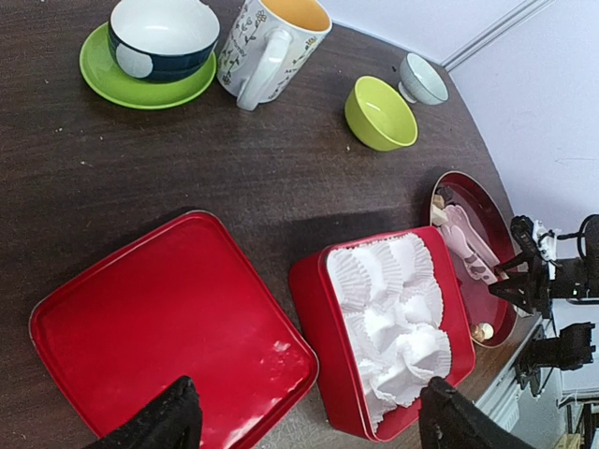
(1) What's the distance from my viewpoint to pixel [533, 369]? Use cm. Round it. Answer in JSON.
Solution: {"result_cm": 50}
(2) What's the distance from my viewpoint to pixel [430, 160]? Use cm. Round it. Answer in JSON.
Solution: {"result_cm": 51}
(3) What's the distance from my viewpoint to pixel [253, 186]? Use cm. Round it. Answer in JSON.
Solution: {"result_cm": 31}
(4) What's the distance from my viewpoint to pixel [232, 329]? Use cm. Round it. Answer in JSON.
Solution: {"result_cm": 25}
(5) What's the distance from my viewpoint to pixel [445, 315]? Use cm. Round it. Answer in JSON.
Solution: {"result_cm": 36}
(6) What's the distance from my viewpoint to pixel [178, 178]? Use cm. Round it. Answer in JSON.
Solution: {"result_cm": 27}
